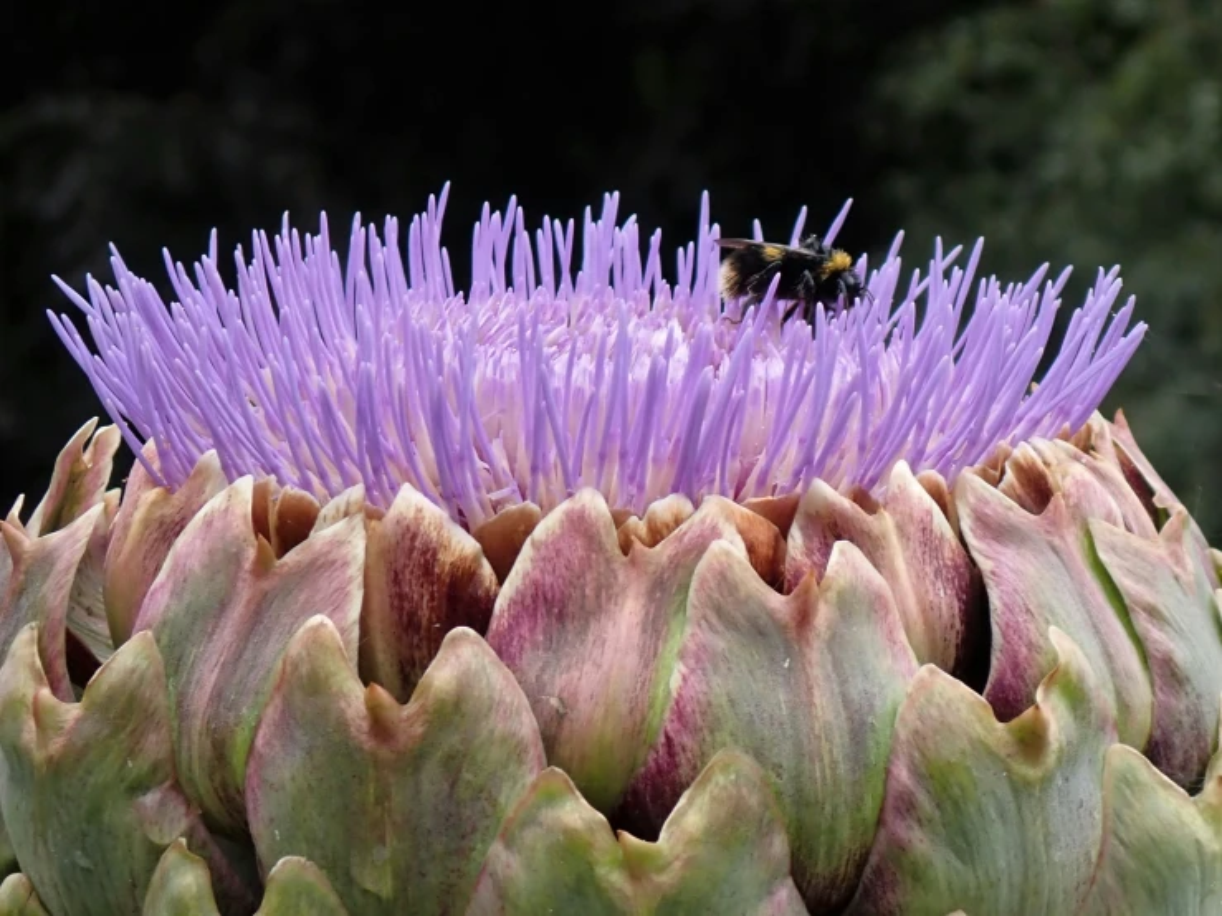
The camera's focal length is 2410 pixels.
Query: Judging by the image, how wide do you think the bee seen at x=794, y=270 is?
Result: I'd estimate 0.9 cm.
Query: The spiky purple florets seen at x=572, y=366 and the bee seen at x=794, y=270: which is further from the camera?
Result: The bee, it's more distant.
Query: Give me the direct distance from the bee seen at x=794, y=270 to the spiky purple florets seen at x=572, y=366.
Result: 4.7 cm or so.
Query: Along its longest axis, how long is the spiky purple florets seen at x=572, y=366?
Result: I'd put the spiky purple florets seen at x=572, y=366 at 10.1 cm.
